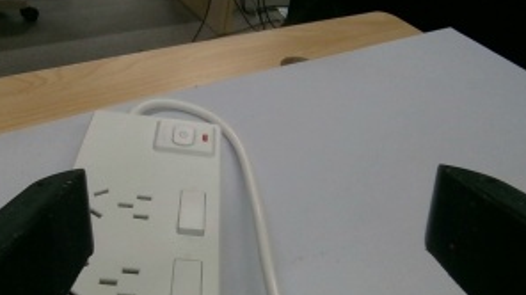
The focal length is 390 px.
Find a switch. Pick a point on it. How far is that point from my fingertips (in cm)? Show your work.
Where the fingertips would meet: pixel (251, 187), depth ~ 11.4 cm
Switch: pixel (189, 267), depth ~ 18.4 cm
Forward = object depth - fingertip depth = 18.4 - 11.4 = 7.0 cm
Right of the fingertips ~ -2.4 cm
Down from the fingertips ~ 4.3 cm
Straight-line distance = sqrt(forward**2 + right**2 + down**2) = sqrt(7.0**2 + (-2.4)**2 + 4.3**2) = 8.6 cm
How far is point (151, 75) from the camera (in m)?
0.372
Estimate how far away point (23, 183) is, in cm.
23.5
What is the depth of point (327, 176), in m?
0.280
